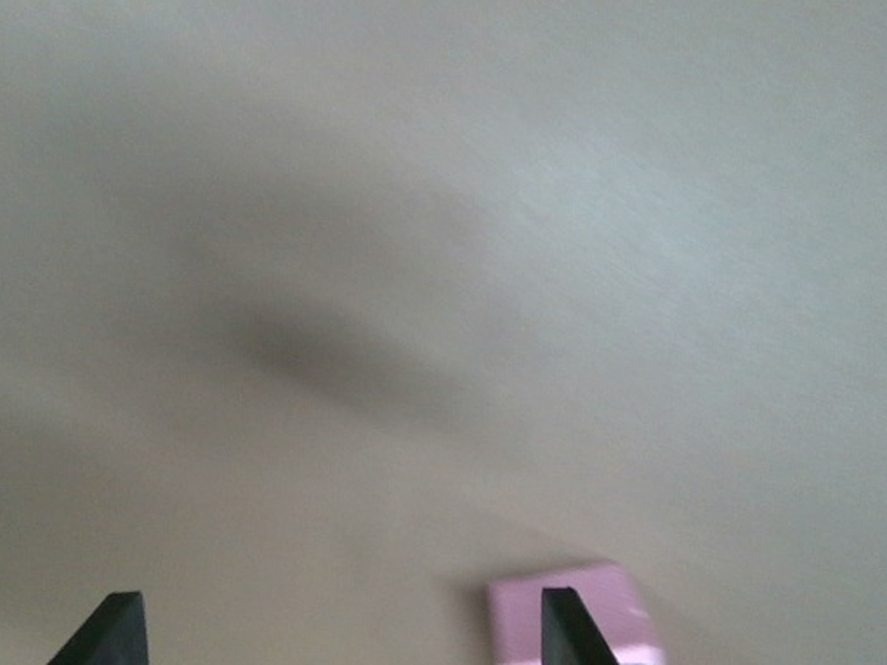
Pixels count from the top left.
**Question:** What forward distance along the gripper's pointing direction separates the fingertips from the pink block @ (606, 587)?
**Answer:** 0.134 m

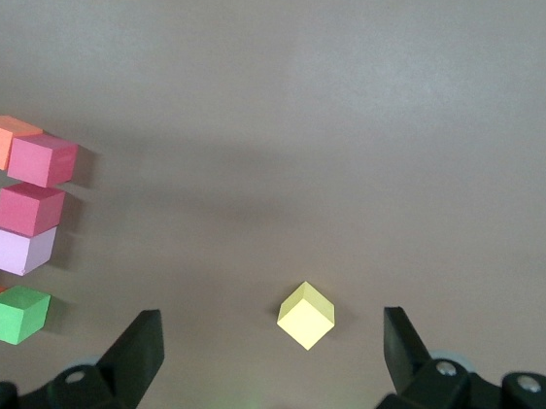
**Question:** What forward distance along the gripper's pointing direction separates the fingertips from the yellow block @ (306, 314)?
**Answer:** 0.373 m

